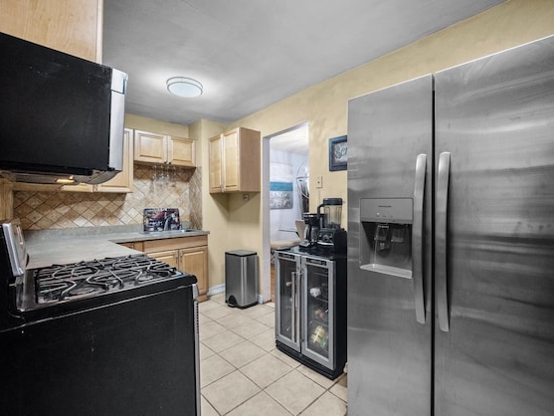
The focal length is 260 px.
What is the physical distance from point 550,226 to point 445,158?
43cm

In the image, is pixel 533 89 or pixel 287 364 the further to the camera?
pixel 287 364

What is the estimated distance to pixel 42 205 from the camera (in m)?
3.09

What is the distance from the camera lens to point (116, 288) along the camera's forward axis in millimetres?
1064

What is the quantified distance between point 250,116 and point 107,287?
10.3 ft

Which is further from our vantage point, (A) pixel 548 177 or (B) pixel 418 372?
(B) pixel 418 372

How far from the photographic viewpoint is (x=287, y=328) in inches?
94.4

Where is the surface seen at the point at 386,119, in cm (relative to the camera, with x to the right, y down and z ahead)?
(58, -46, 132)

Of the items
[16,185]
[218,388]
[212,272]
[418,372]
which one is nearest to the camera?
[418,372]

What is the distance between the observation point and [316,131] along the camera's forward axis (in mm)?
2756

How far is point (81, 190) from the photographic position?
3068 millimetres

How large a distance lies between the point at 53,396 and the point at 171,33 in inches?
87.7

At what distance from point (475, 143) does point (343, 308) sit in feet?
4.75

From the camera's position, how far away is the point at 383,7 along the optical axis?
1649 mm

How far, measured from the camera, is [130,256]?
1.76 metres

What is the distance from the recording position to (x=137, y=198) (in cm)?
377

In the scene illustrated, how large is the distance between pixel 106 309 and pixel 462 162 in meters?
1.54

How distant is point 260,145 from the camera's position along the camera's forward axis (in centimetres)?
355

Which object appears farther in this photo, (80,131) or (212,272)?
(212,272)

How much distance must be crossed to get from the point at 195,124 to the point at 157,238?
74.2 inches

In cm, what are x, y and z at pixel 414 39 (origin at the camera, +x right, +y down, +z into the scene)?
(108, -132, 196)

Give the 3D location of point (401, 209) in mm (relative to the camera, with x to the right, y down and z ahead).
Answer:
(624, 7, 1256)

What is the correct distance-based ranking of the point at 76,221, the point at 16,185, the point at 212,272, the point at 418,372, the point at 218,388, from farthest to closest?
the point at 212,272, the point at 76,221, the point at 16,185, the point at 218,388, the point at 418,372
